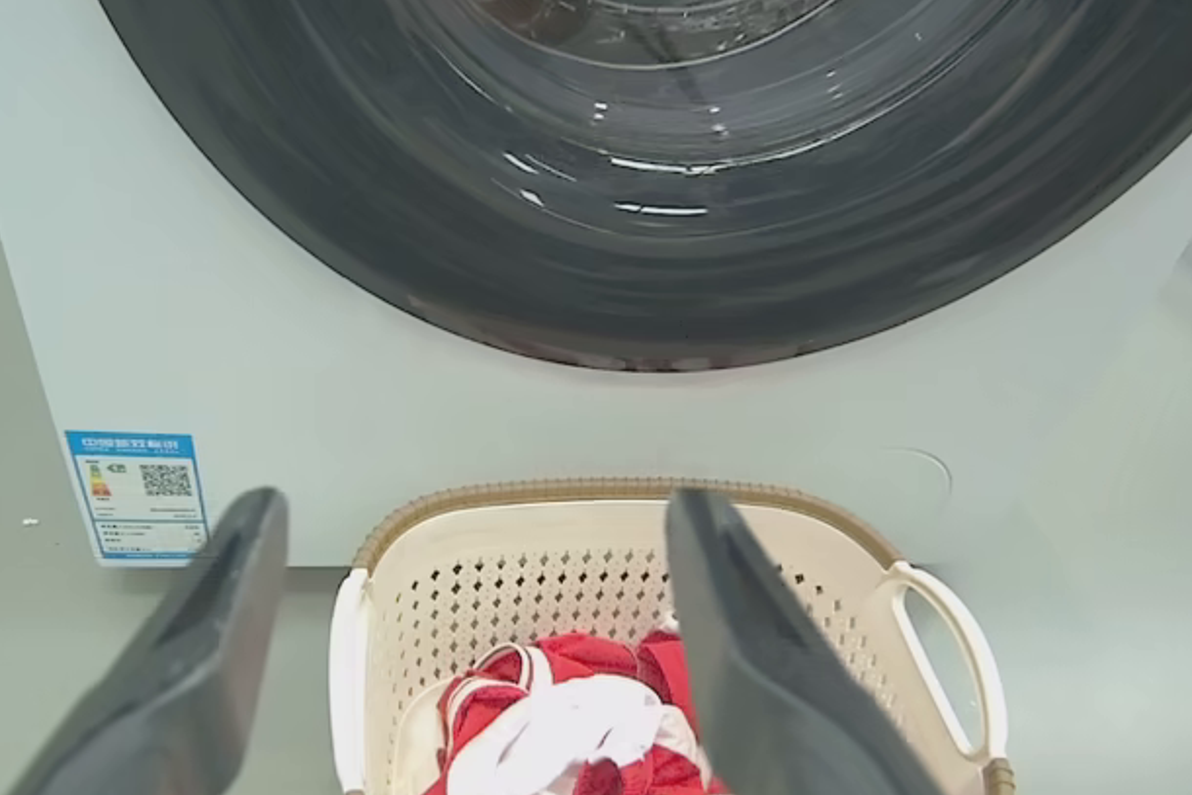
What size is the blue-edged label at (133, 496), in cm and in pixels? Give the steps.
Actual span ≈ 7.7 cm
Edge pixels: (83, 505), (201, 484)
Span in pixels = √((201 − 83)² + (505 − 484)²) = 120 px
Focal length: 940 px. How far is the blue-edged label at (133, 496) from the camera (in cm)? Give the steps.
Depth = focal length × actual span / span in pixels = 940 × 7.7 / 120 = 60.3 cm
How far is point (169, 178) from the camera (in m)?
0.432
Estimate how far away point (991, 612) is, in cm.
69.7
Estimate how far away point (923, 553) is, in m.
0.655
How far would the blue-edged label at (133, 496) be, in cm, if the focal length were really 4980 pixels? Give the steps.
Depth = focal length × actual span / span in pixels = 4980 × 7.7 / 120 = 319.6 cm
